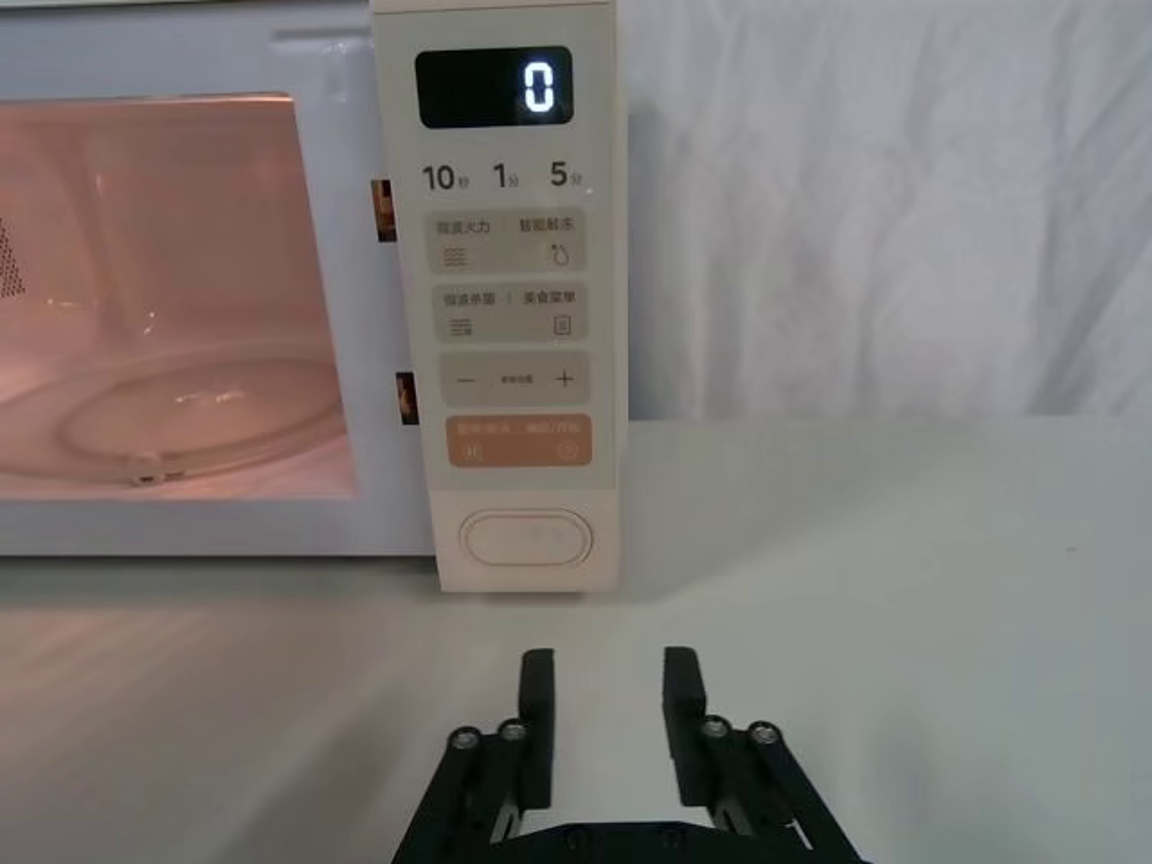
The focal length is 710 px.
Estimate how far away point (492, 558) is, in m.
0.31
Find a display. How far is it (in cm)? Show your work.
Location: (474, 89)
Edge pixels: (419, 90), (571, 84)
Span in the image = √((571 - 419)² + (90 - 84)²) = 152 px
Physical span ≈ 5.1 cm
Distance = focal length · physical span / span in the image = 710 · 5.1 / 152 = 23.8 cm
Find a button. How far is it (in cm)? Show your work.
Location: (501, 539)
Edge pixels: (461, 539), (591, 539)
Span in the image = 591 - 461 = 130 px
Physical span ≈ 5.6 cm
Distance = focal length · physical span / span in the image = 710 · 5.6 / 130 = 30.6 cm
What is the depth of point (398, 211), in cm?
25.3
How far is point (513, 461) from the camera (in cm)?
29.1
